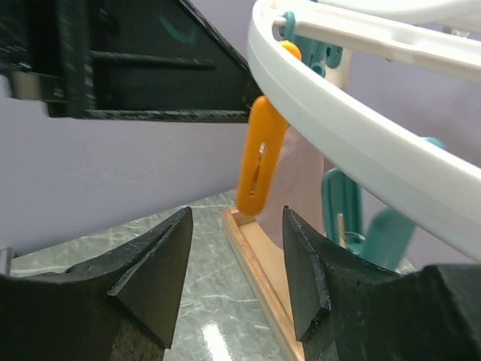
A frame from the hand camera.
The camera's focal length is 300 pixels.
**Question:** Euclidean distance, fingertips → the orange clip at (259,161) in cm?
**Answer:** 4

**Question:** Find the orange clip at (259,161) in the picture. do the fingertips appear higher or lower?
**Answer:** lower

